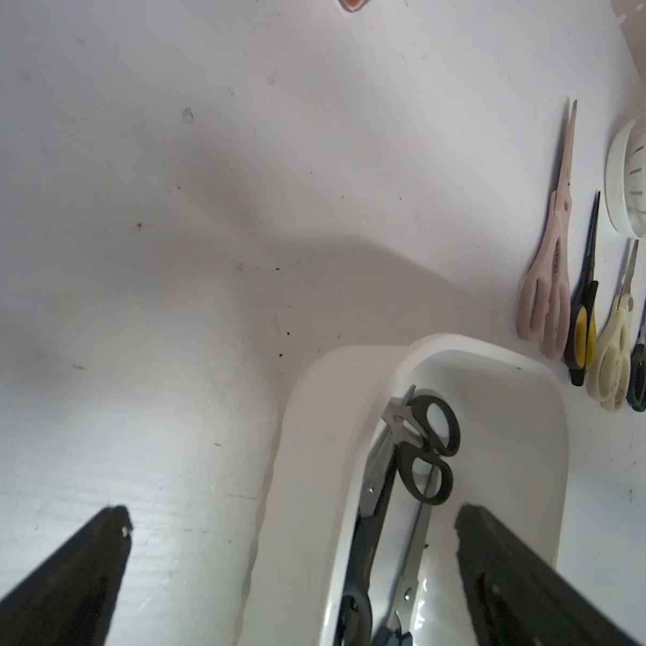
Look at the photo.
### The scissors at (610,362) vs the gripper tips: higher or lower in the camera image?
higher

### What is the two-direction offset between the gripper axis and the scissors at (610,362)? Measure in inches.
right by 13.0 inches and down by 4.8 inches

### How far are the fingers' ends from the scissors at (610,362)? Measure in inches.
17.1 inches

